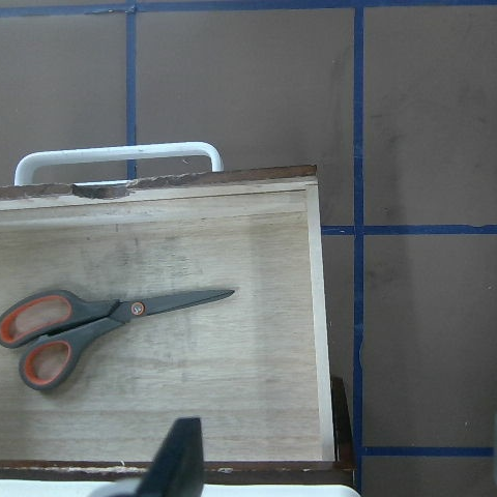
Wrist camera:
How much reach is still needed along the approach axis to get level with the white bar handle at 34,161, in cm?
22.9 cm
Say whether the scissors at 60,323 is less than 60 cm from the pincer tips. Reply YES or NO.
YES
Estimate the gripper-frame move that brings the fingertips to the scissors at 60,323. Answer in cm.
Left: 21.7 cm, down: 2.6 cm and forward: 22.6 cm
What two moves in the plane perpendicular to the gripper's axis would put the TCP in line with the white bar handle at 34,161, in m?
Left: 0.232 m and up: 0.105 m
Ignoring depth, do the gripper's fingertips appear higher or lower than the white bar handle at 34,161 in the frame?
Lower
